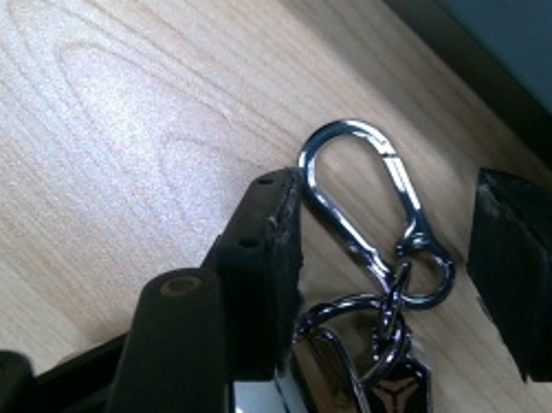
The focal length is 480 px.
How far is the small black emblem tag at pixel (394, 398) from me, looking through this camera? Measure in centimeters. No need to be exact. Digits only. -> 10
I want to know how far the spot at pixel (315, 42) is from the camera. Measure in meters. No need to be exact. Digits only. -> 0.10
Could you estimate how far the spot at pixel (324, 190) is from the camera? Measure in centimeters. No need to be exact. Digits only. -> 11
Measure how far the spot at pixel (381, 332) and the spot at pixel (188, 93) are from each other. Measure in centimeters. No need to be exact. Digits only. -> 7
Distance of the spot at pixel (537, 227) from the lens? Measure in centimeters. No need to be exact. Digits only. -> 7
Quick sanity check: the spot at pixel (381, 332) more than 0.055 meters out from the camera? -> yes
